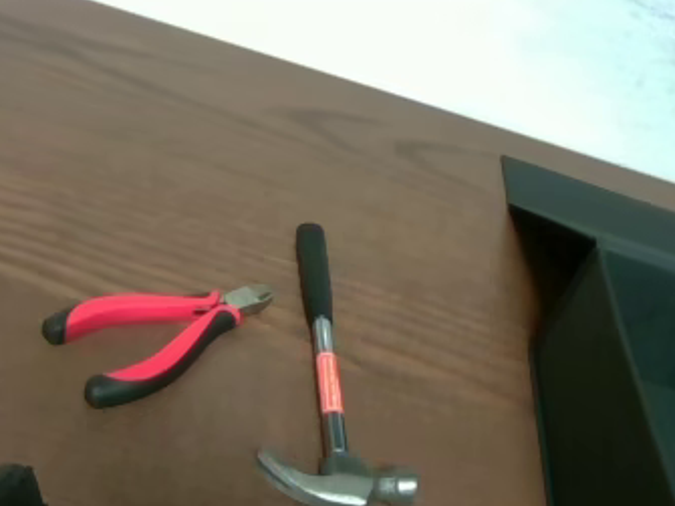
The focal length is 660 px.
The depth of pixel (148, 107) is 47.0 cm.
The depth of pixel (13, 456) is 24.8 cm.
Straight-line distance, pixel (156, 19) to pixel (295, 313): 36.3 cm.
